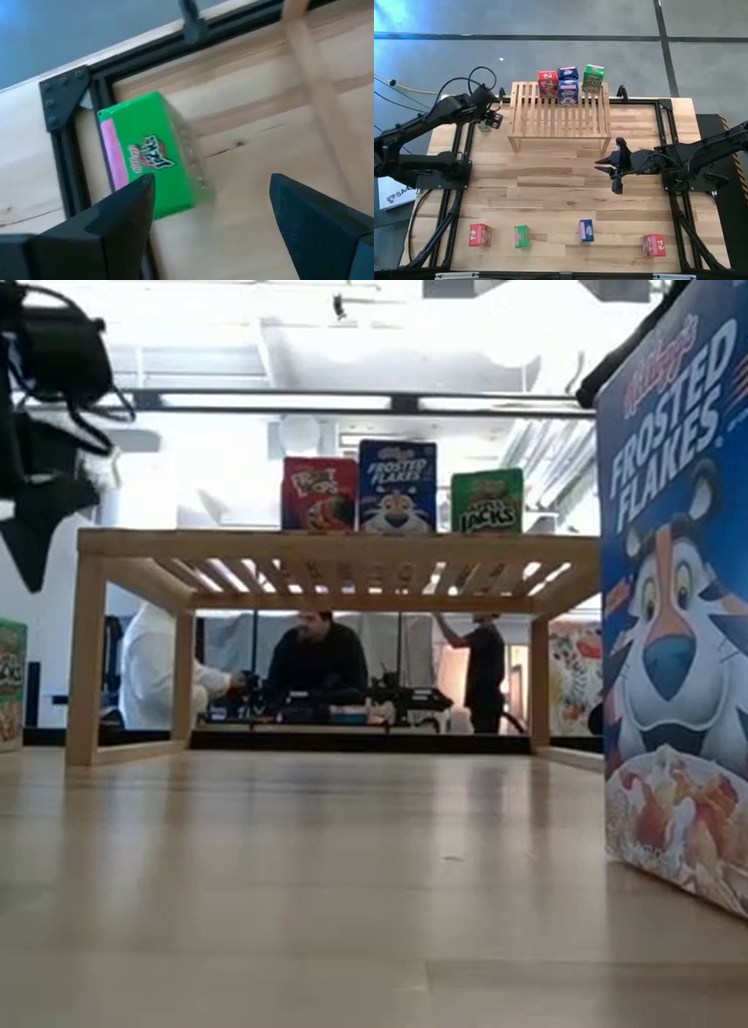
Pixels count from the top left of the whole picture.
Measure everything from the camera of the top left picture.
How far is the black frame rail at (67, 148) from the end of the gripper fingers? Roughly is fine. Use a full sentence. The black frame rail at (67, 148) sits 22 cm from the gripper's fingertips.
